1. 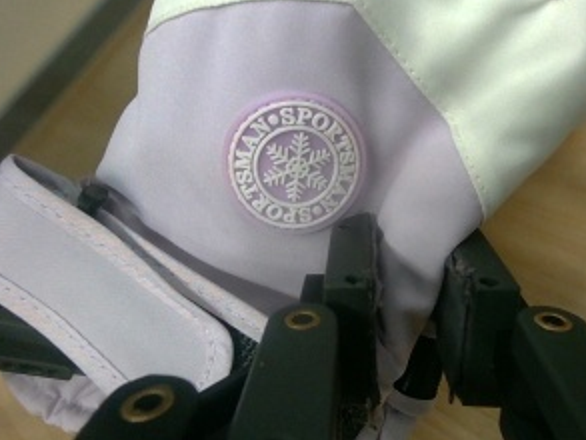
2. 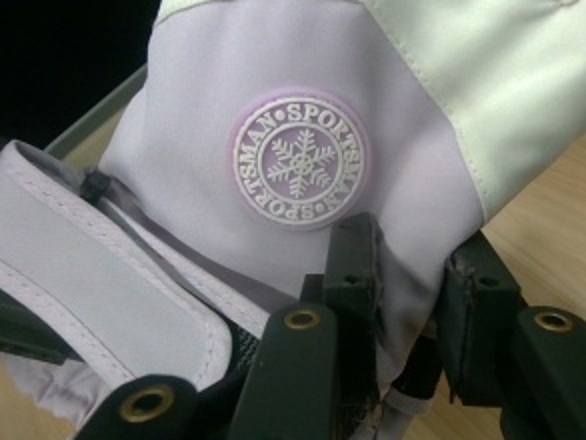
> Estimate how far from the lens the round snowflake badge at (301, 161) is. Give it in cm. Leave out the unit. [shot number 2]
8
